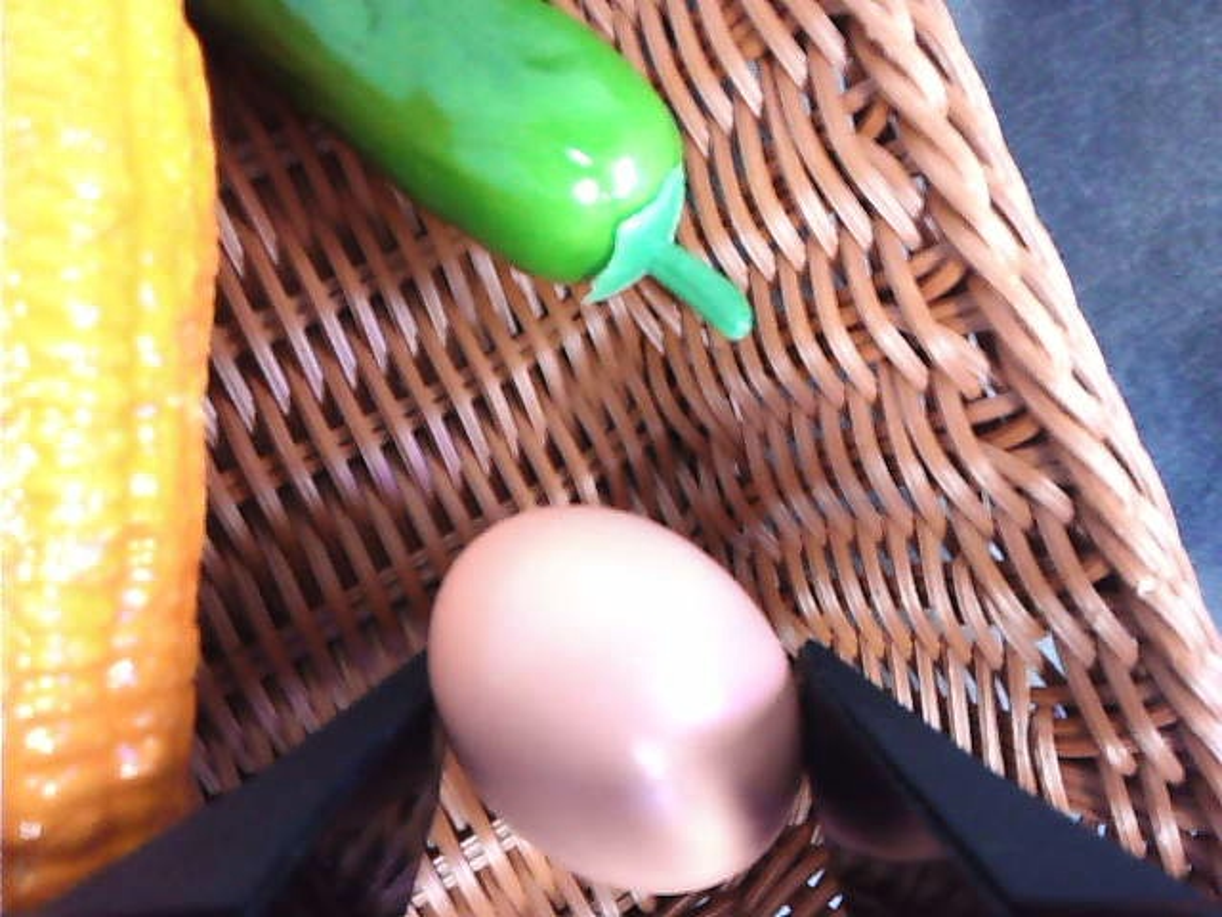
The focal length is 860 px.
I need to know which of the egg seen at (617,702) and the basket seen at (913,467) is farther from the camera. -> the basket
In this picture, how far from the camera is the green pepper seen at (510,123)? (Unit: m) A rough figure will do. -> 0.11 m
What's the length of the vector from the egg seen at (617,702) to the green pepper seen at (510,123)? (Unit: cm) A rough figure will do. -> 7 cm
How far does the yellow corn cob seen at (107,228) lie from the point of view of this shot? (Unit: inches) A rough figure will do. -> 4 in
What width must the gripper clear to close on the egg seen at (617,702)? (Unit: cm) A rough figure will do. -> 5 cm
